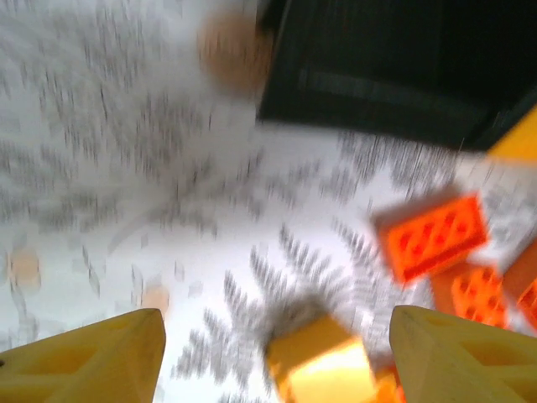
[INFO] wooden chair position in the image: Not in frame.
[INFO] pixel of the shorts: No shorts in view.
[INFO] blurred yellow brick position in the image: (323, 369)
